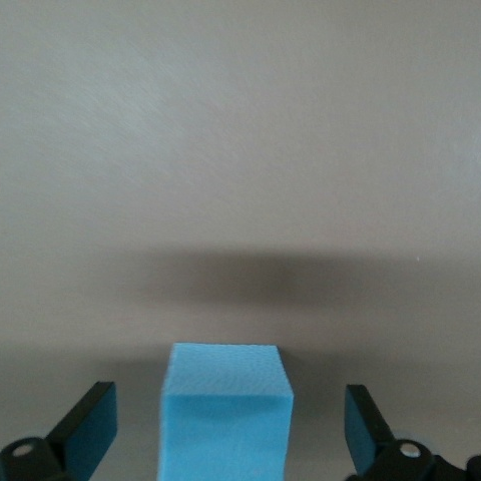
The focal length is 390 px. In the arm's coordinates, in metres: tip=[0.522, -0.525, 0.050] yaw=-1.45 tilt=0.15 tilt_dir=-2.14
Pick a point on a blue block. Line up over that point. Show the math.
Blue block: at (225, 411)
Going straight down, the gripper lands at: (232, 391)
Offset right in the picture ~ -0.003 m
Offset up in the picture ~ -0.004 m
Picture right, in the arm's axes = (cos(yaw), sin(yaw)) = (cos(-1.45), sin(-1.45)) = (0.121, -0.993)
Picture up, in the arm's axes = (-sin(yaw), cos(yaw)) = (0.993, 0.121)
Move = offset right * picture right + offset up * picture up = -0.003 * (0.121, -0.993) + (-0.004) * (0.993, 0.121) = (-0.004, 0.002) m
Goal = tip + move = (0.522, -0.525) + (-0.004, 0.002) = (0.518, -0.523) m
Length of the move = sqrt((-0.004)**2 + 0.002**2) = 0.004 m
Lined up to begin with (within 0.02 m)? 0.004 < 0.02, so yes
